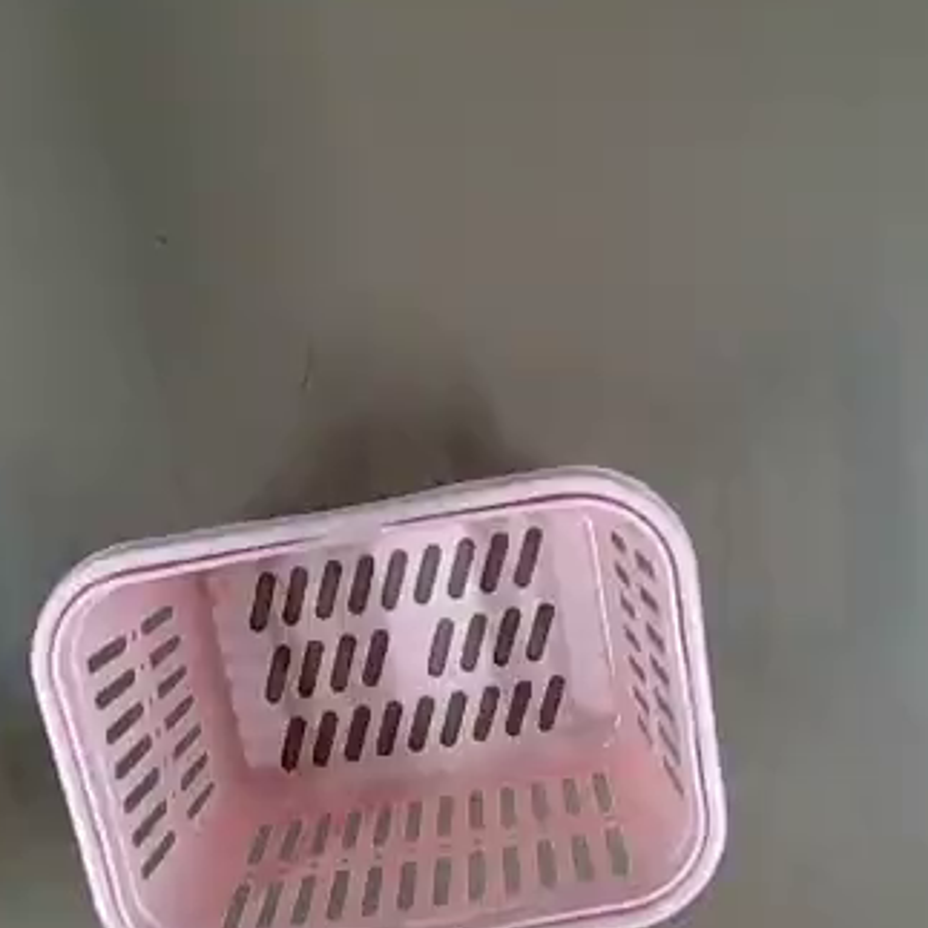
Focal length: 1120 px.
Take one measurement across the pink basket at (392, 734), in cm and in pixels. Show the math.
Actual size: about 27.4 cm
Opposite edges: (65, 782), (707, 682)
Apparent size = sqrt((707 - 65)^2 + (782 - 682)^2) = 650 px
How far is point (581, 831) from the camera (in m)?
0.546
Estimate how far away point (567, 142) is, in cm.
54.8
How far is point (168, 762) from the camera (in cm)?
55.4
